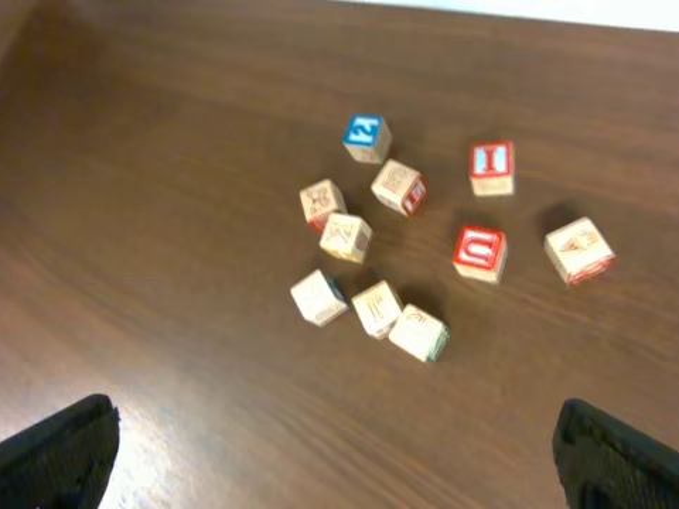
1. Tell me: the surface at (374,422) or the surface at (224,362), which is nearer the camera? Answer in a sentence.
The closer one is the surface at (374,422).
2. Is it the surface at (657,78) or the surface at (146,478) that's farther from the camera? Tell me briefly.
Looks like the surface at (146,478).
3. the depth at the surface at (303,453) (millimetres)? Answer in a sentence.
It's 365 mm away.
